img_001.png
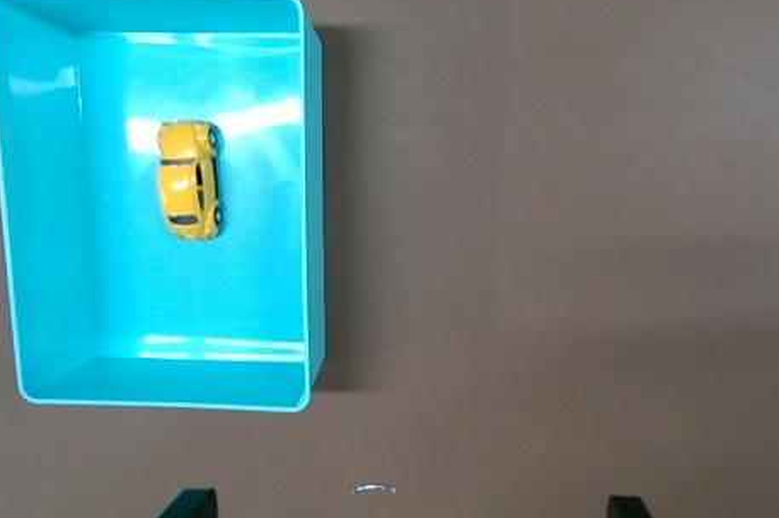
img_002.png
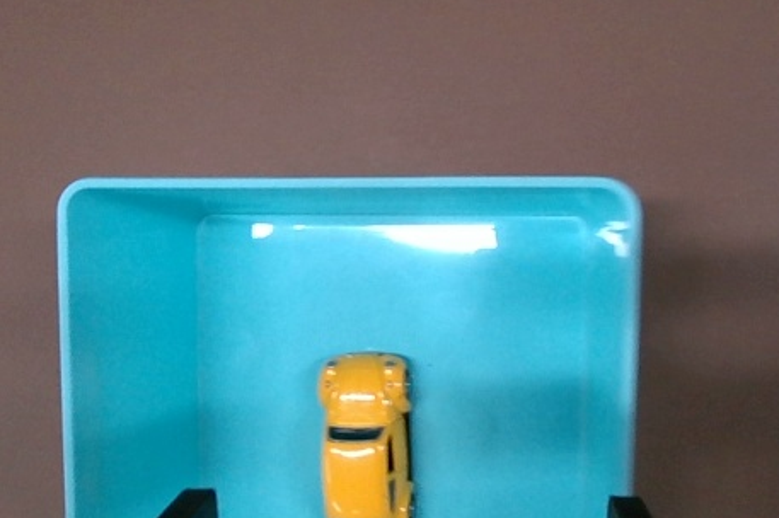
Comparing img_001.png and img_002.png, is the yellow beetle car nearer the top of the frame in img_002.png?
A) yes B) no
B) no
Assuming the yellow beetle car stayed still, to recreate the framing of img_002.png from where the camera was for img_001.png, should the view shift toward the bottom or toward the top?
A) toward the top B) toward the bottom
A) toward the top
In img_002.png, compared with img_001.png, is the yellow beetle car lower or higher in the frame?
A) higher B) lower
B) lower
